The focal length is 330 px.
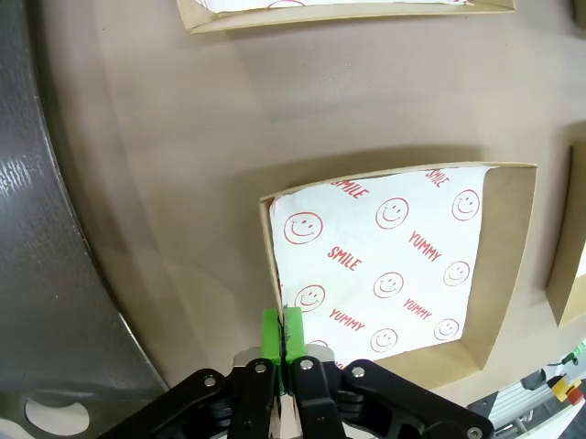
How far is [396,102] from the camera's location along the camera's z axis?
0.456 feet

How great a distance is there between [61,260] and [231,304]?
9.7cm

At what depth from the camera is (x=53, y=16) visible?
102mm

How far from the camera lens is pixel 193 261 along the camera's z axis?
0.160 metres

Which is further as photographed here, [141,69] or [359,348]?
[359,348]

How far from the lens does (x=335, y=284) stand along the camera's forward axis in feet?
0.539

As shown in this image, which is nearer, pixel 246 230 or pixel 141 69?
pixel 141 69

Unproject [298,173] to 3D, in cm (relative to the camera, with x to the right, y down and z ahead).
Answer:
(0.3, -2.2, 14.8)

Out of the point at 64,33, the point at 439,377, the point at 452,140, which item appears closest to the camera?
the point at 64,33

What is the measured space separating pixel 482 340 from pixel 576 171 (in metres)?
0.128

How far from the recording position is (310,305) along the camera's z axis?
0.167m

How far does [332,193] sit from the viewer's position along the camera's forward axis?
0.145 metres

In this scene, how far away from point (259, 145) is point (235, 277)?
6.8cm

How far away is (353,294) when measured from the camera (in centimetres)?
16.8

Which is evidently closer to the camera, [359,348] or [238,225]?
[238,225]

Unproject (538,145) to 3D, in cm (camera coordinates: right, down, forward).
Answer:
(14.6, -4.6, 15.4)

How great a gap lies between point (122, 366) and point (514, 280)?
239mm

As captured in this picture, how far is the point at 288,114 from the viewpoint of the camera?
0.449 feet

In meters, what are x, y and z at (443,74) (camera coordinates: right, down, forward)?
(0.072, -0.070, 0.135)

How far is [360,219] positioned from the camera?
151 millimetres

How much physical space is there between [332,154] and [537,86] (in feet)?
0.426

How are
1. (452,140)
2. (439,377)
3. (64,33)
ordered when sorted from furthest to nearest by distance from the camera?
(439,377)
(452,140)
(64,33)

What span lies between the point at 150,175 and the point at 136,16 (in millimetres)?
73
